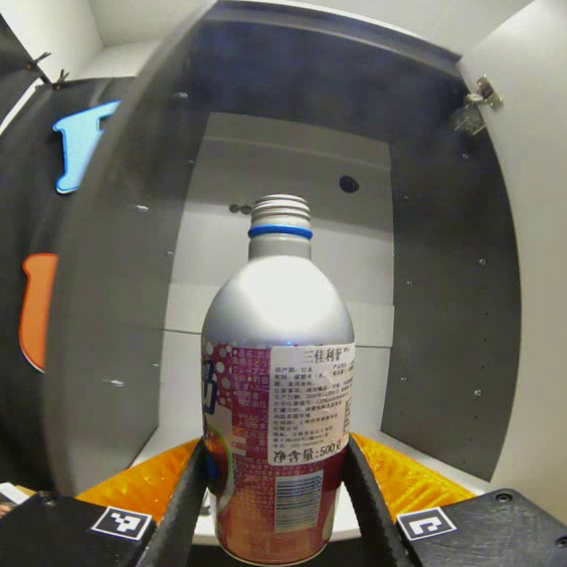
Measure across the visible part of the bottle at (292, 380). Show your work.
Physical span ≈ 5.4 cm
Edges: (202, 380), (352, 380)
Span in the image = 352 − 202 = 150 px
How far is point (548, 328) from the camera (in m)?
0.186
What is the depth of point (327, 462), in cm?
10.6
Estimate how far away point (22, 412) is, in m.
0.444
